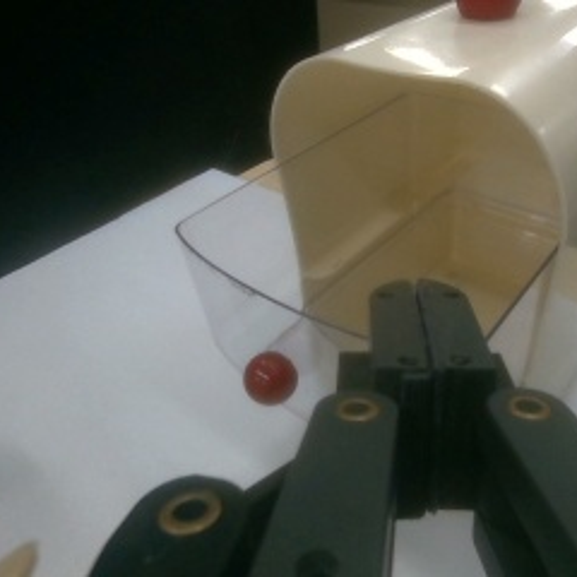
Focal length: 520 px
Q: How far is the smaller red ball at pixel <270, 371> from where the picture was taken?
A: 163 millimeters
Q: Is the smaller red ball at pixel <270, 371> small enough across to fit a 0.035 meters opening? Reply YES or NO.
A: YES
